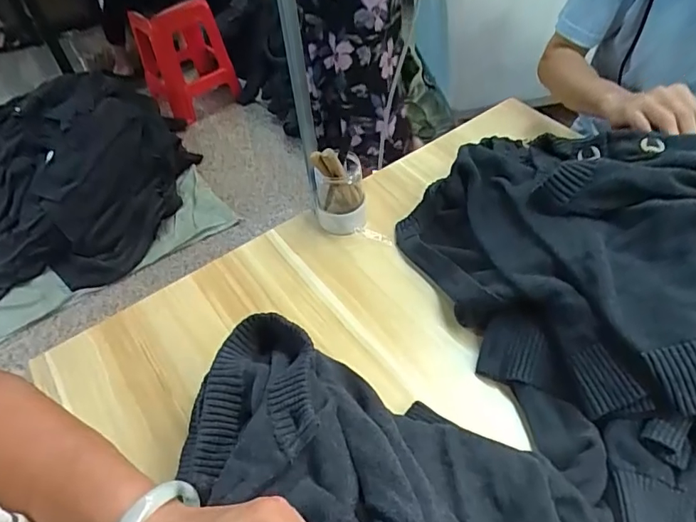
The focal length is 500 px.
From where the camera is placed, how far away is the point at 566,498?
0.493 m

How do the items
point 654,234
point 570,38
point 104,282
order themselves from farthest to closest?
point 104,282 → point 570,38 → point 654,234

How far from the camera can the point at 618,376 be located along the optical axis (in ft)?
1.831

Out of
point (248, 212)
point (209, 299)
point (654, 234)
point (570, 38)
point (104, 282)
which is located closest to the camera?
point (654, 234)

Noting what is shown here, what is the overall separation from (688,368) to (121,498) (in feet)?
1.770

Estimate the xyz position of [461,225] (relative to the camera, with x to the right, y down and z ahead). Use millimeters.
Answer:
(170, -54, 749)

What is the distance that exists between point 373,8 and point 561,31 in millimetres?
540

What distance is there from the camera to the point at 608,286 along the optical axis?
573 mm

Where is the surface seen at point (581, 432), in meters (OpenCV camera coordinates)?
(0.257, 0.189, 0.550)

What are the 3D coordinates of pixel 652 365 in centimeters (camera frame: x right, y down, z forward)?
(32.2, 11.0, 52.8)

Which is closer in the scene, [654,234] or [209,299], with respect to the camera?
[654,234]

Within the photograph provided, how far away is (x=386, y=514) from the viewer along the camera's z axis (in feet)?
1.211

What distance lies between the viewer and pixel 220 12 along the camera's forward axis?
247.8cm

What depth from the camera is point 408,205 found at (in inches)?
33.51

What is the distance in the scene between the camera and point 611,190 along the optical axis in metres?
0.616

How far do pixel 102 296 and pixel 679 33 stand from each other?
169.3 centimetres

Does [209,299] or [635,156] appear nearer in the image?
[635,156]

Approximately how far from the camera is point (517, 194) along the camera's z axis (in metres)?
0.712

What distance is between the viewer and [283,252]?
0.803 m

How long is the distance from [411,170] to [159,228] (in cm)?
124.0

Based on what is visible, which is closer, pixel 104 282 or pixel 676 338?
pixel 676 338

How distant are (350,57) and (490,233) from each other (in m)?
0.845

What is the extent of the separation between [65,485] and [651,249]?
0.610 m
